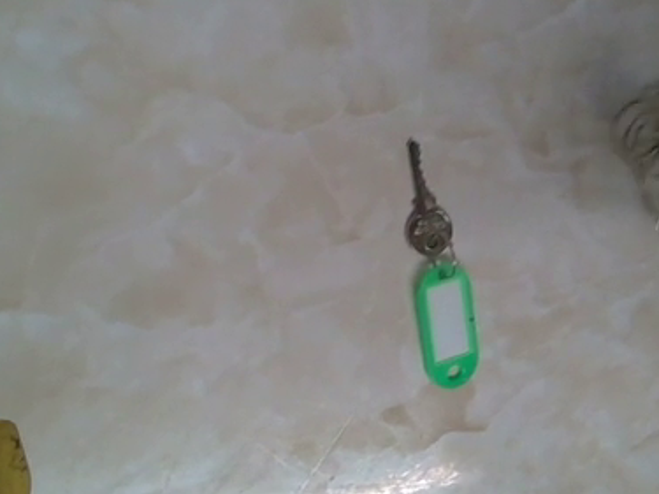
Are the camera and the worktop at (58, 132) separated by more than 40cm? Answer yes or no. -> no
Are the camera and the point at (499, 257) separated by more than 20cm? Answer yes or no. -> yes
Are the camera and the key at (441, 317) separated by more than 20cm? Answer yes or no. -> yes
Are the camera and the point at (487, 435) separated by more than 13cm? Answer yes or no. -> yes
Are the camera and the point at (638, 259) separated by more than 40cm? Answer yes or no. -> no
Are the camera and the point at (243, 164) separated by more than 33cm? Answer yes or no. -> no
